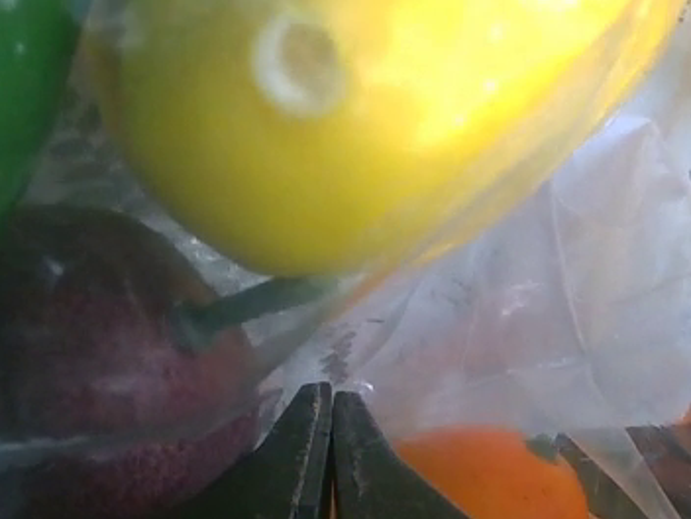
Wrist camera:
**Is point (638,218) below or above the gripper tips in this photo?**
above

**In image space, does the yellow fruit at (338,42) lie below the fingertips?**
no

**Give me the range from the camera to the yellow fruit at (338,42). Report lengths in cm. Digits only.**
9.3

